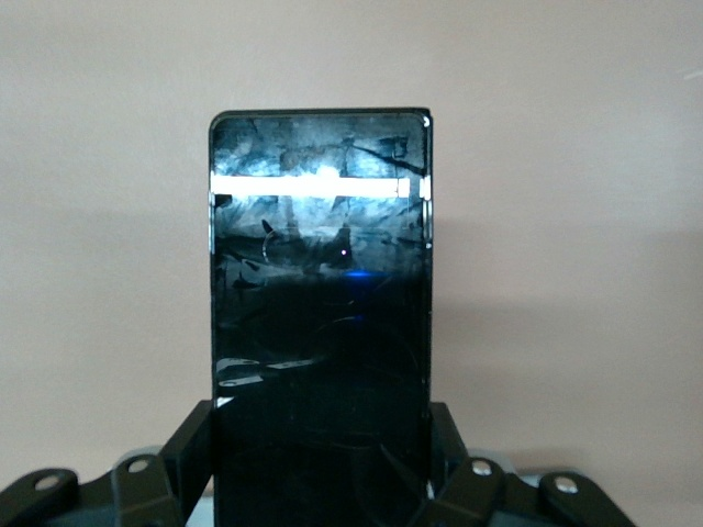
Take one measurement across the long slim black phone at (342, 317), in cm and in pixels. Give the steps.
Real size: about 7.1 cm
Edge pixels: (212, 317), (428, 317)
Size in the image = 428 - 212 = 216 px
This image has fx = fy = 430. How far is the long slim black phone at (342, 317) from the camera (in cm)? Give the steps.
Distance = focal length * real size / size in the image = 430 * 7.1 / 216 = 14.1 cm
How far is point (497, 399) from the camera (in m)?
0.319
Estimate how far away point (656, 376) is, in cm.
32.3
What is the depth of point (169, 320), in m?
0.304
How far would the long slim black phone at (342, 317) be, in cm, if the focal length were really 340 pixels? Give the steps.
Distance = focal length * real size / size in the image = 340 * 7.1 / 216 = 11.2 cm
